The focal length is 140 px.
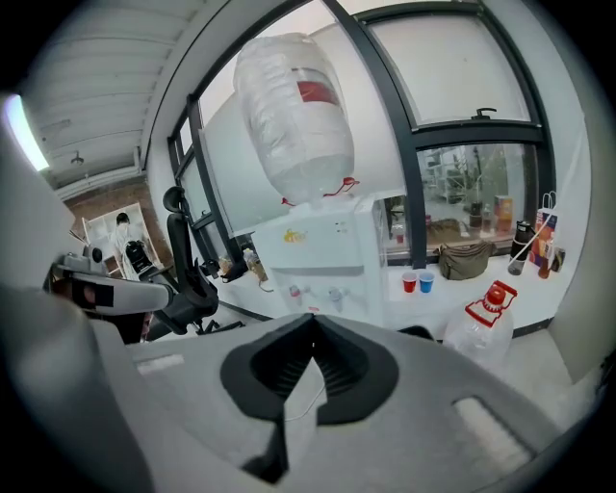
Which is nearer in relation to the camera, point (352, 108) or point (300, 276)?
point (300, 276)

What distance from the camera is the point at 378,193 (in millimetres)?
735

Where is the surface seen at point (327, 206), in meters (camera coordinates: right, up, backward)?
(0.033, 0.071, -0.288)

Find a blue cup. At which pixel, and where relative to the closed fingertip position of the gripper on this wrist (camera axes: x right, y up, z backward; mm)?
(427,282), offset (512, -124, -415)

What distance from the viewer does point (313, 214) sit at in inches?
10.75

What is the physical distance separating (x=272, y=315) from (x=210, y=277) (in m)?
1.06

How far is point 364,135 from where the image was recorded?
0.63 m

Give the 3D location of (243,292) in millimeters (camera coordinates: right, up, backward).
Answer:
(-553, -415, -1104)

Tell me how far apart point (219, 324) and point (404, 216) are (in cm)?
182.7

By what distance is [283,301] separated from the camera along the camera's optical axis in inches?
16.57

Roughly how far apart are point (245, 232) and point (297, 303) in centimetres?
115.4

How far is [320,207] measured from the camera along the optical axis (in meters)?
0.29

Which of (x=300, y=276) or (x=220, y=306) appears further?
(x=220, y=306)

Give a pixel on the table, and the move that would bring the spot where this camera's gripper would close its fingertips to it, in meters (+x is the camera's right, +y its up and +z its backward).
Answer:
(415, 306), offset (0.474, -0.238, -0.435)

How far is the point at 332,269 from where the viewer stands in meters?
0.33

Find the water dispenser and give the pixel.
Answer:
(322, 251)

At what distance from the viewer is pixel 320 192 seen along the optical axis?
303 mm

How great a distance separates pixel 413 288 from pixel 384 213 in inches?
17.36

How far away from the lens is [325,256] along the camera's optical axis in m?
0.28

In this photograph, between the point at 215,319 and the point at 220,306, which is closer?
the point at 215,319
